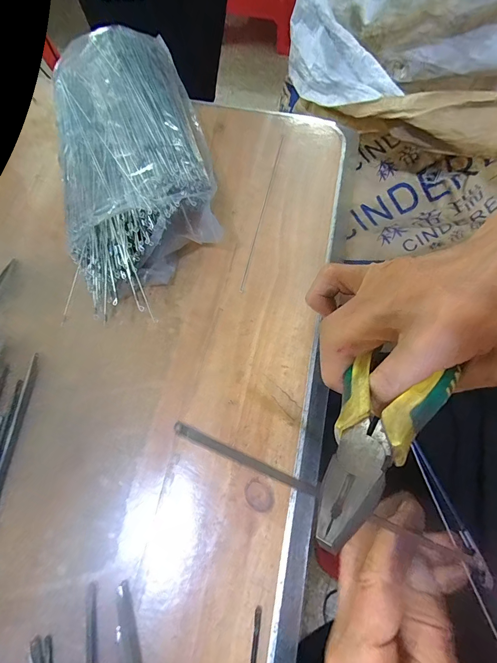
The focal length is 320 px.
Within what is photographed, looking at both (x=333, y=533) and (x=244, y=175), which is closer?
(x=333, y=533)

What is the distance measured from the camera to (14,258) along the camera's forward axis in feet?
0.90

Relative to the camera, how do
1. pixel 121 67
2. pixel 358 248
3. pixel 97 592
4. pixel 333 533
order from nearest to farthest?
1. pixel 333 533
2. pixel 97 592
3. pixel 121 67
4. pixel 358 248

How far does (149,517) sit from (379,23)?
0.63 m

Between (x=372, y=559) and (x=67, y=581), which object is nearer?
(x=372, y=559)

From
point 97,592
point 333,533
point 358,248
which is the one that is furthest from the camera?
point 358,248

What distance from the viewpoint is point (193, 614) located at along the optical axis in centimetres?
19.9

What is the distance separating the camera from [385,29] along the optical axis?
456 mm

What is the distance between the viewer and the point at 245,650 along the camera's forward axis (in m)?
0.19

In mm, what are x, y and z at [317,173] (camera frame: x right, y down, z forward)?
(64, -146, 299)

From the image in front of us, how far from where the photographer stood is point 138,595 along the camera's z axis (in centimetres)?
20.1

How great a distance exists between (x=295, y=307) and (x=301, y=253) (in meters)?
0.05

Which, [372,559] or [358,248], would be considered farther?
[358,248]

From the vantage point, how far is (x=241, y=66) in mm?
1241

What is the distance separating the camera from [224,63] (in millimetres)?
1259

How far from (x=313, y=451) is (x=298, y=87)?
1.315 ft

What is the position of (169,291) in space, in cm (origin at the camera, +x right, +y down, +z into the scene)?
(-6.4, -3.2, 26.3)

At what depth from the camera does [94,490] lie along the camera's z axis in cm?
21.8

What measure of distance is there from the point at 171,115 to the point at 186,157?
0.175 ft

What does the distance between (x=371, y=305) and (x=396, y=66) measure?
55.5 centimetres

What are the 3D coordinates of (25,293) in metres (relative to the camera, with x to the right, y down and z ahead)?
(-0.181, -0.031, 0.264)

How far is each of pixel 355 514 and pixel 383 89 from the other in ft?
1.27

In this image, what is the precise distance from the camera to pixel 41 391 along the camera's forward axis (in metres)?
0.24
